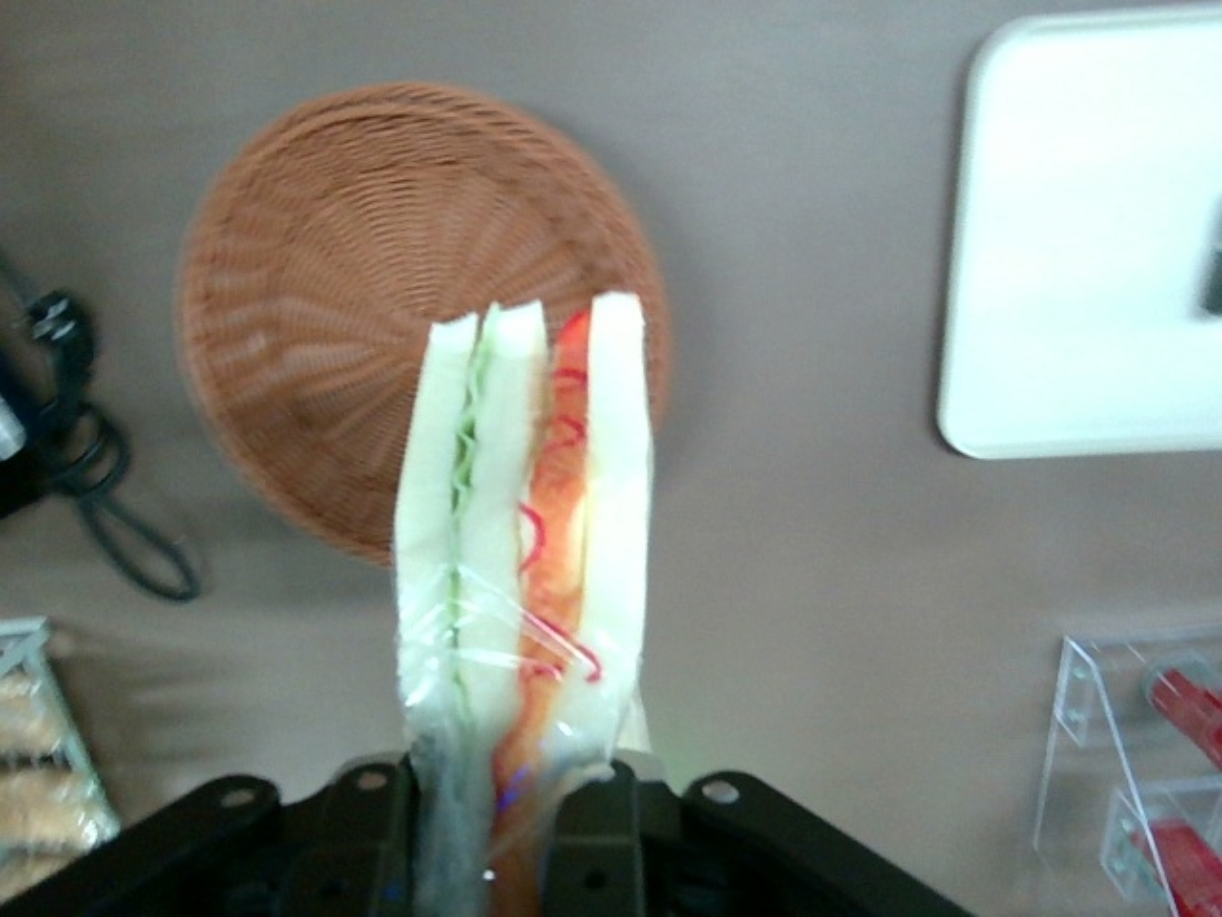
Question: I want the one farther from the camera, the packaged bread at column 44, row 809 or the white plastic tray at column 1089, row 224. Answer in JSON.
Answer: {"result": "packaged bread"}

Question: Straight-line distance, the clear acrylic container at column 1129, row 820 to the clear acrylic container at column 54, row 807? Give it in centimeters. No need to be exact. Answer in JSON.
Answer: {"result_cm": 90}

